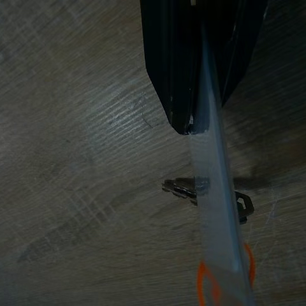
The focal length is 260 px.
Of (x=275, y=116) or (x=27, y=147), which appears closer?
(x=275, y=116)

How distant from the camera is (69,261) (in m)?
0.253

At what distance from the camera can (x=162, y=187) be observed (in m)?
0.179

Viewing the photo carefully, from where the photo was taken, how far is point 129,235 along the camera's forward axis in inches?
8.50

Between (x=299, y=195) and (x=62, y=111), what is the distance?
0.165 metres

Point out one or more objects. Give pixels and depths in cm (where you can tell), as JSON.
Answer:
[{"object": "ring", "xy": [204, 287]}, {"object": "metal keys", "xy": [182, 189], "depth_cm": 17.5}, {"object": "pale translucent strap", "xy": [212, 190]}]

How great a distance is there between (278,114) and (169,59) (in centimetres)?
9.8

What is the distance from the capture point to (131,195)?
0.196m

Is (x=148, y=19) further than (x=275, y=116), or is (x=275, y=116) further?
(x=275, y=116)

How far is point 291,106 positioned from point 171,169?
82 millimetres

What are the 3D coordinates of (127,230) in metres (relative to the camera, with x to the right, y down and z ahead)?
(-0.021, 0.063, 0.214)

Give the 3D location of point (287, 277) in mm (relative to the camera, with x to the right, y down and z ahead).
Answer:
(101, 93, 188)

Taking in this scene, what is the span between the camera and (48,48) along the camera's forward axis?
0.160 metres

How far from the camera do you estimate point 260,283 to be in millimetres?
197

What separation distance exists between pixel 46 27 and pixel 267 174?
161 mm

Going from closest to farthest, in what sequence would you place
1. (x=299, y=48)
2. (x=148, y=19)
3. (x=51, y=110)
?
(x=148, y=19) → (x=299, y=48) → (x=51, y=110)

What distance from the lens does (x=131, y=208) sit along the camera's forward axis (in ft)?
0.661

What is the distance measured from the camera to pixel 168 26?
0.064m
